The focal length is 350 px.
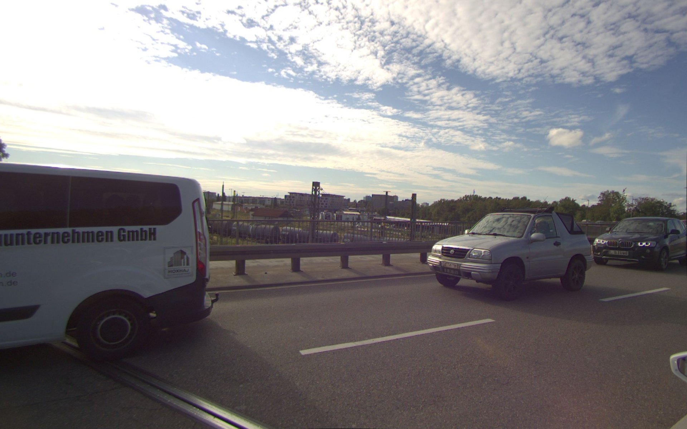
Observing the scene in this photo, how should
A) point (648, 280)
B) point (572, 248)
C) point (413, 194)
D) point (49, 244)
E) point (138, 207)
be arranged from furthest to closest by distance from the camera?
1. point (413, 194)
2. point (648, 280)
3. point (572, 248)
4. point (138, 207)
5. point (49, 244)

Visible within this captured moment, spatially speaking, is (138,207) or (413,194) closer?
(138,207)

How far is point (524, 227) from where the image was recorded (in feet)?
23.0

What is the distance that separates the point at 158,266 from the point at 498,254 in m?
5.43

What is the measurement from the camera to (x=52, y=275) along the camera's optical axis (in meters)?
3.32

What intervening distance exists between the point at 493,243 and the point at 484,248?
0.19m

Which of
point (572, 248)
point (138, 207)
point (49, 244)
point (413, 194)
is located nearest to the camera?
point (49, 244)

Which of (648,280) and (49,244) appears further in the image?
(648,280)

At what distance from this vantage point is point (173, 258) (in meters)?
3.87

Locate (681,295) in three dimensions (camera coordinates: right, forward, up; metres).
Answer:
(6.76, 7.09, -1.51)

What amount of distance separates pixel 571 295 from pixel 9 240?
834 cm

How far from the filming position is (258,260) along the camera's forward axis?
9330mm

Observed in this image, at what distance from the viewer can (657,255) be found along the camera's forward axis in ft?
36.8

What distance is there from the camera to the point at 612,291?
7.20 meters

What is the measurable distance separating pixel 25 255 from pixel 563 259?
8.57 m

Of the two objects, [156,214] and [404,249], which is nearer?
[156,214]

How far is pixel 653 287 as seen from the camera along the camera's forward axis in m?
7.74

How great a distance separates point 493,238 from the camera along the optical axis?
6801 mm

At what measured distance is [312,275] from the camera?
805cm

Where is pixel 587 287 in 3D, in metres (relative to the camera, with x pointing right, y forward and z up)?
(5.25, 7.65, -1.47)

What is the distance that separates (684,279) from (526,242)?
5.53 m

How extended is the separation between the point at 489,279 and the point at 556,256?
1.70 meters

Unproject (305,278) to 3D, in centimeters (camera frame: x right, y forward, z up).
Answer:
(-92, 789, -133)
